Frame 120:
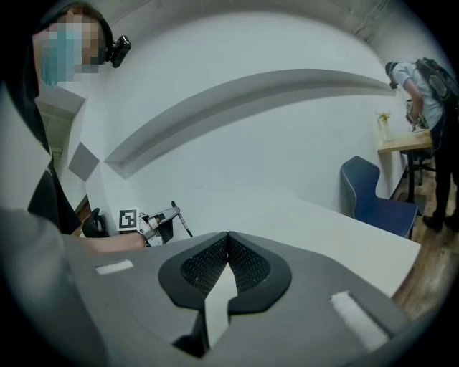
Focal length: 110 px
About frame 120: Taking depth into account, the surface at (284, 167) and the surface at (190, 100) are 62.8cm apart.
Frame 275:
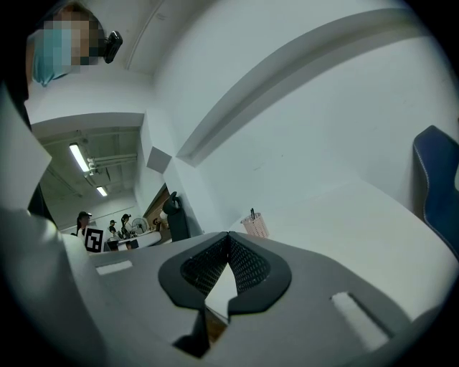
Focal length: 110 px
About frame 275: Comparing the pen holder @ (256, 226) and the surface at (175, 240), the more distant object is the surface at (175, 240).
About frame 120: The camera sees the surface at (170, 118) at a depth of 53.4cm.
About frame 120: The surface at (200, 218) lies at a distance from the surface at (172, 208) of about 33.2cm.
